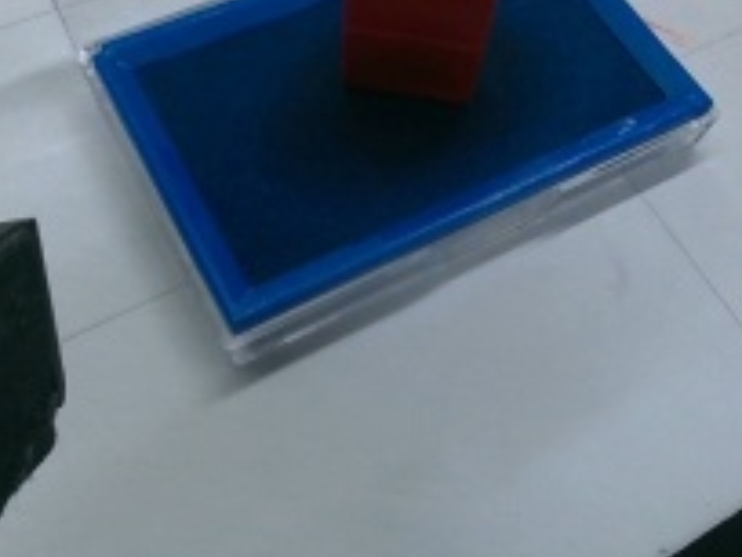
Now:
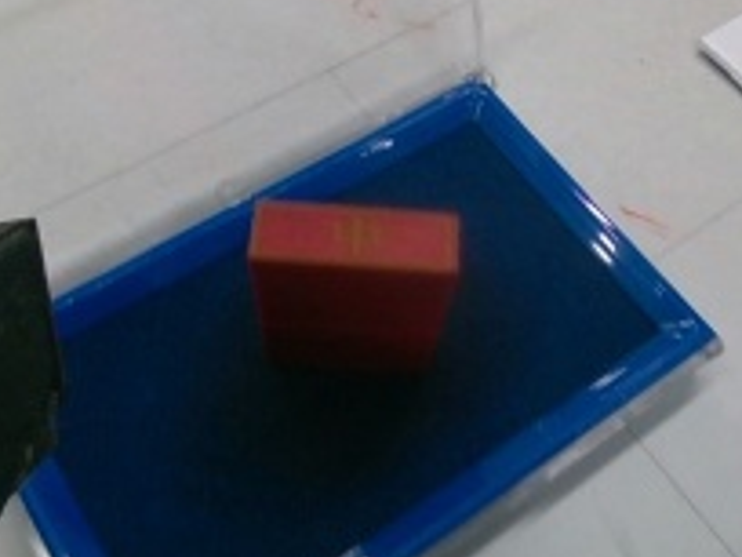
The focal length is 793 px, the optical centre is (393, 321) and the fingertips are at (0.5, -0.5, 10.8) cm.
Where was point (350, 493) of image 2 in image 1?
[402, 183]
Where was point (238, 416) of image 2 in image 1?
[316, 121]
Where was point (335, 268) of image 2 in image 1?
out of view
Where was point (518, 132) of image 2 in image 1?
out of view
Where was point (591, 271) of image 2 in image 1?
[614, 49]
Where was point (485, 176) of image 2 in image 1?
out of view
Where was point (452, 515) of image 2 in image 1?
[484, 203]
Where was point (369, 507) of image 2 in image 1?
[415, 197]
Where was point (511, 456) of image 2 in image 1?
[535, 170]
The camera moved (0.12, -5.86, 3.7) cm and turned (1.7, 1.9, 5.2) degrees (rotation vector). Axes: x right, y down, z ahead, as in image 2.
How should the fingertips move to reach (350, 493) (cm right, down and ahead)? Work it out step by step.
Match in image 1: (402, 183)
Lens distortion: small
Without the rotation = (402, 183) rotated by (-1.7, -1.9, -5.2) degrees = (364, 208)
Parallax in y = 208 − 493 = -285 px
Pixels from centre = 208 − 321 = -113 px
Depth = (focal length × move down − pixels from centre × move ahead) / parallax = (793 × (-5.86) − (-113) × 3.7) / (-285) = (-4646.98 − (-418.1)) / (-285) = -4228.88 / (-285) = 14.8 cm
Right of the camera = (x − centre x) × depth / focal length = (350 − 393) × 14.8 / 793 = -0.8 cm
Down from the camera = (y − centre y) × depth / focal length = (493 − 321) × 14.8 / 793 = 3.2 cm
Offset = (right, down, depth) − fingertips = (-0.8, 3.2, 14.8) − (0.5, -0.5, 10.8) = (-1.3, 3.7, 4.0) cm
Would closing now pinch that exact spot? no
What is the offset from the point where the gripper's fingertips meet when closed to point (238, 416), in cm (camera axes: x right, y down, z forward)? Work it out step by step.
Match in image 1: (316, 121)
Lens distortion: small
Without the rotation = (316, 121) rotated by (-1.7, -1.9, -5.2) degrees = (273, 154)
Parallax in y = 154 − 416 = -262 px
Pixels from centre = 154 − 321 = -167 px
Depth = (focal length × move down − pixels from centre × move ahead) / parallax = (793 × (-5.86) − (-167) × 3.7) / (-262) = (-4646.98 − (-617.9)) / (-262) = -4029.08 / (-262) = 15.4 cm
Right of the camera = (x − centre x) × depth / focal length = (238 − 393) × 15.4 / 793 = -3.0 cm
Down from the camera = (y − centre y) × depth / focal length = (416 − 321) × 15.4 / 793 = 1.8 cm
Offset = (right, down, depth) − fingertips = (-3.0, 1.8, 15.4) − (0.5, -0.5, 10.8) = (-3.5, 2.3, 4.6) cm
Would closing now pinch that exact spot? no
